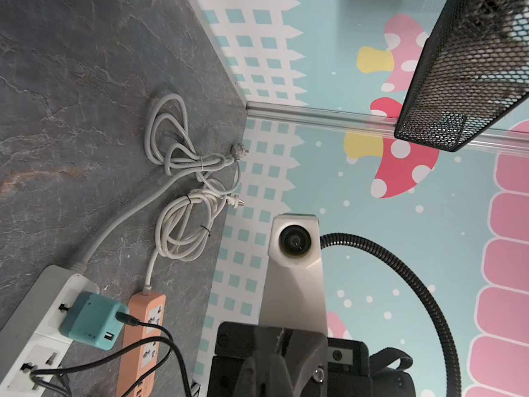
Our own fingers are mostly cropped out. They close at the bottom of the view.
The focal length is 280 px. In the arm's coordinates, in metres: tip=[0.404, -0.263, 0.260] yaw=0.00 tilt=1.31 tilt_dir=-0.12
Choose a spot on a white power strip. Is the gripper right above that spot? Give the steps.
White power strip: pixel (30, 341)
Spot straight below the gripper: left of the picture
Gap right in the picture ~ 0.038 m
Gap up in the picture ~ -0.117 m
Picture right, in the arm's axes = (cos(yaw), sin(yaw)) = (cos(0.00), sin(0.00)) = (1.000, 0.000)
Picture up, in the arm's axes = (-sin(yaw), cos(yaw)) = (0.000, 1.000)
Move = gap right * picture right + gap up * picture up = 0.038 * (1.000, 0.000) + (-0.117) * (0.000, 1.000) = (0.038, -0.117) m
Goal = tip + move = (0.404, -0.263) + (0.038, -0.117) = (0.442, -0.380) m
Distance to move = sqrt(0.038**2 + (-0.117)**2) = 0.123 m
Lined up (within 0.02 m)? 0.123 >= 0.02, so no
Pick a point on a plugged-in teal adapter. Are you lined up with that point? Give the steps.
Plugged-in teal adapter: pixel (90, 325)
Spot straight below the gripper: left of the picture
Gap right in the picture ~ 0.067 m
Gap up in the picture ~ -0.124 m
Picture right, in the arm's axes = (cos(yaw), sin(yaw)) = (cos(0.00), sin(0.00)) = (1.000, 0.000)
Picture up, in the arm's axes = (-sin(yaw), cos(yaw)) = (0.000, 1.000)
Move = gap right * picture right + gap up * picture up = 0.067 * (1.000, 0.000) + (-0.124) * (0.000, 1.000) = (0.067, -0.124) m
Goal = tip + move = (0.404, -0.263) + (0.067, -0.124) = (0.471, -0.387) m
Distance to move = sqrt(0.067**2 + (-0.124)**2) = 0.141 m
Lined up (within 0.02 m)? 0.141 >= 0.02, so no
